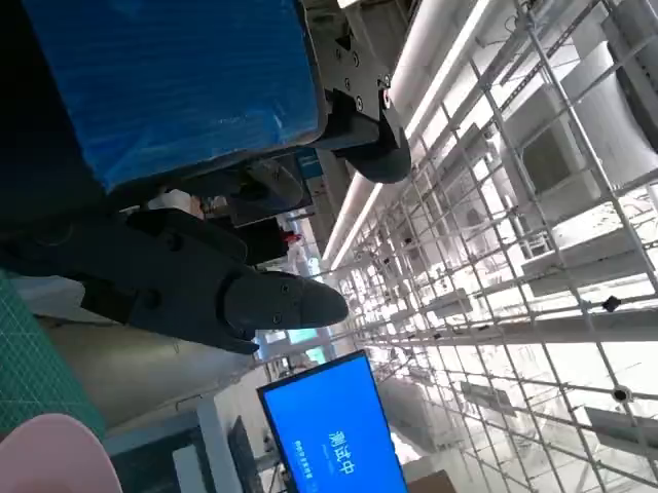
Operator: camera to pixel (575, 104) distance pls
Robot: about 234cm
Operator: Pick the nearer of pixel (314, 469) and pixel (616, 220).
Robot: pixel (314, 469)
Operator: What distance separates pixel (655, 160) from the camera?
Robot: about 207cm
